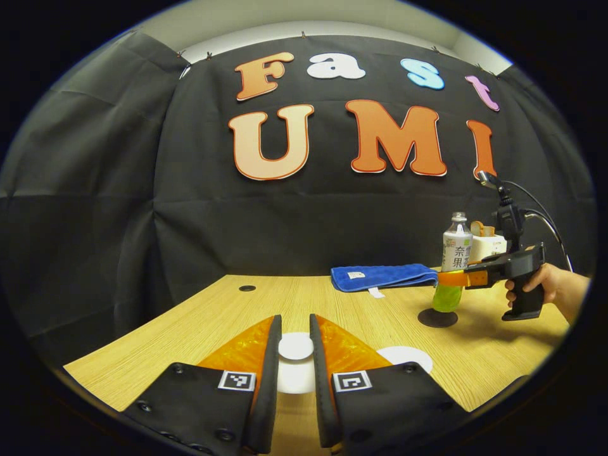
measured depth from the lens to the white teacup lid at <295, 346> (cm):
10.2
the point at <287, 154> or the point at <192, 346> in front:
point at <192, 346>
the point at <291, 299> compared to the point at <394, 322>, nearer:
point at <394, 322>
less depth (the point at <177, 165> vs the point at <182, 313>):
point at <182, 313>
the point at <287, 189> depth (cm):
64.5
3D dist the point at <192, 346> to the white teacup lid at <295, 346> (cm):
28.8
